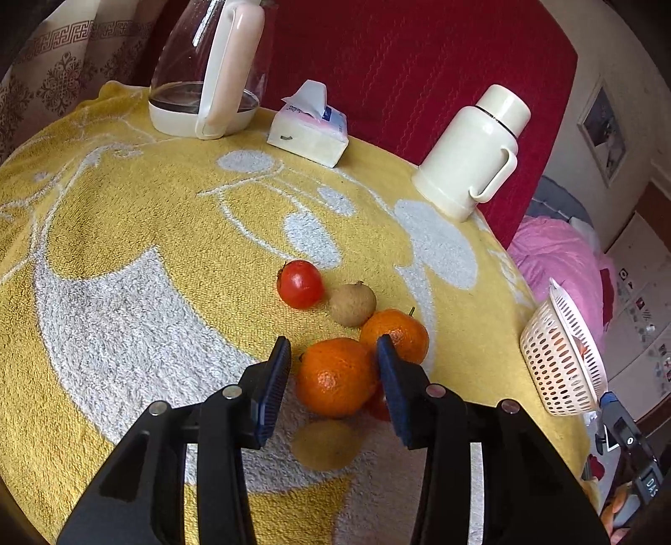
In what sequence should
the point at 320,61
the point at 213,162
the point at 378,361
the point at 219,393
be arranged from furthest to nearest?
the point at 320,61
the point at 213,162
the point at 378,361
the point at 219,393

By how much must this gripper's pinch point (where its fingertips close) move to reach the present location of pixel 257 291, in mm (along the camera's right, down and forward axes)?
(-44, -26, 18)

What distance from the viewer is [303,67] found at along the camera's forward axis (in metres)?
0.590

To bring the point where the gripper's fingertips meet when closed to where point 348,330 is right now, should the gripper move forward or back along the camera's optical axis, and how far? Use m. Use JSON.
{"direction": "forward", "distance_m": 0.028}

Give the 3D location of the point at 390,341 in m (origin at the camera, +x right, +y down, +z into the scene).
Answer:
(0.026, 0.029, 0.113)

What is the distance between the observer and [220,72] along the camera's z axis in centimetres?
15.2

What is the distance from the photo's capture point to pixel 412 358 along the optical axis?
130mm

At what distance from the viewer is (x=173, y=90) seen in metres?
0.186

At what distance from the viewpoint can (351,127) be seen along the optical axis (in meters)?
0.730

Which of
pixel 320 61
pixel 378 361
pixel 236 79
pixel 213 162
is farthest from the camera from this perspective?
pixel 320 61

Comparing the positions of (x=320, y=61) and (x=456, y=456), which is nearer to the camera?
(x=456, y=456)

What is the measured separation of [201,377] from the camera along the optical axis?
0.103 m

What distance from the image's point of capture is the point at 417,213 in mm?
314

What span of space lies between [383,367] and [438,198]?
35.4 centimetres

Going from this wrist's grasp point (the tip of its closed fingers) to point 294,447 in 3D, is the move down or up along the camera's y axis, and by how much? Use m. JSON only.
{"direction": "down", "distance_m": 0.038}

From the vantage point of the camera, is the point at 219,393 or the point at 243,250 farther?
the point at 243,250

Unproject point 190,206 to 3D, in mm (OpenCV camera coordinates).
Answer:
(-103, -51, 162)

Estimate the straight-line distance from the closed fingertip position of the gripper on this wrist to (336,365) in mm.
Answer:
28

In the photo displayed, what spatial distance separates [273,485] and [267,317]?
0.089 metres

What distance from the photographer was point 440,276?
247mm

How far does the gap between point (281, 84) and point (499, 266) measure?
75.5 cm

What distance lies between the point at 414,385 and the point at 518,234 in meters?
1.552

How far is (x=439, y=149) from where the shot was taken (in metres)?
0.360

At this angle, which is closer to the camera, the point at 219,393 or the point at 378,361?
the point at 219,393

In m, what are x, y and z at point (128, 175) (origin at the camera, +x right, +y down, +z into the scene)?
(-0.166, -0.083, 0.148)

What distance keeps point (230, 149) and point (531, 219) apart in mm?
1663

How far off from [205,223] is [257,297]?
6.8 cm
